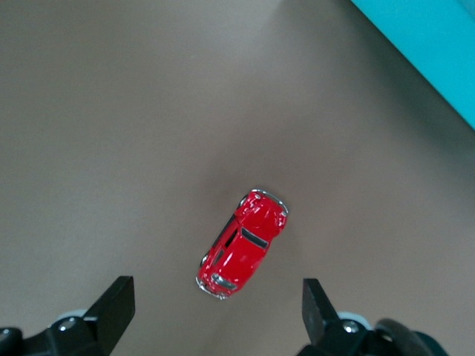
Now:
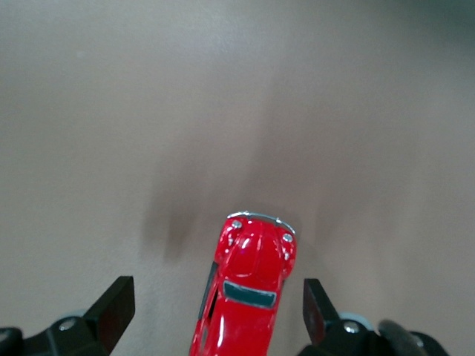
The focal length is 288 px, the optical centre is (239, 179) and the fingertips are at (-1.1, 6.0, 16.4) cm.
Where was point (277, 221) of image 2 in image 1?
[280, 202]
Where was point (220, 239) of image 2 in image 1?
[241, 202]
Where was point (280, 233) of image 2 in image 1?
[279, 210]
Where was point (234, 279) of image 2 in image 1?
[247, 227]
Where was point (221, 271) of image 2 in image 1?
[241, 220]
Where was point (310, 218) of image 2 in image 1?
[297, 206]
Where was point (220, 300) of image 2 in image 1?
[238, 236]
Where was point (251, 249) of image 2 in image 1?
[262, 214]
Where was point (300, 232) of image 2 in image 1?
[290, 213]
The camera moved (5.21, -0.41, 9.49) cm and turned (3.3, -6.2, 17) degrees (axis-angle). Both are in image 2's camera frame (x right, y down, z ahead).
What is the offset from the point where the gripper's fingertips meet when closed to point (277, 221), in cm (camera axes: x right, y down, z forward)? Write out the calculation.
Same point in image 1: (280, 202)
Lens distortion: small
With the camera's turn undone = (280, 202) rotated by (-3.3, 6.2, -17) degrees = (320, 201)
Parallax in x = 320 − 277 = 43 px
Pixels from centre = 320 − 239 = 81 px
Depth = (focal length × move right − pixels from centre × move ahead) / parallax = (288 × 5.21 − 81 × 9.49) / 43 = (1500.48 − 768.69) / 43 = 731.79 / 43 = 17.0 cm
Right of the camera = (x − centre x) × depth / focal length = (277 − 239) × 17.0 / 288 = 2.2 cm
Down from the camera = (y − centre y) × depth / focal length = (221 − 179) × 17.0 / 288 = 2.5 cm
Offset = (right, down, depth) − fingertips = (2.2, 2.5, 17.0) − (-1.1, 6.0, 16.4) = (3.3, -3.5, 0.6) cm
Would closing now pinch that exact spot? no
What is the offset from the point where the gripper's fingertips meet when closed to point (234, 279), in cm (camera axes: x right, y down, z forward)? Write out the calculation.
Same point in image 1: (247, 227)
Lens distortion: small
With the camera's turn undone = (247, 227) rotated by (-3.3, 6.2, -17) degrees = (295, 235)
Parallax in x = 295 − 234 = 61 px
Pixels from centre = 295 − 239 = 56 px
Depth = (focal length × move right − pixels from centre × move ahead) / parallax = (288 × 5.21 − 56 × 9.49) / 61 = (1500.48 − 531.44) / 61 = 969.04 / 61 = 15.9 cm
Right of the camera = (x − centre x) × depth / focal length = (234 − 239) × 15.9 / 288 = -0.3 cm
Down from the camera = (y − centre y) × depth / focal length = (279 − 179) × 15.9 / 288 = 5.5 cm
Offset = (right, down, depth) − fingertips = (-0.3, 5.5, 15.9) − (-1.1, 6.0, 16.4) = (0.8, -0.5, -0.5) cm
Would closing now pinch that exact spot? yes
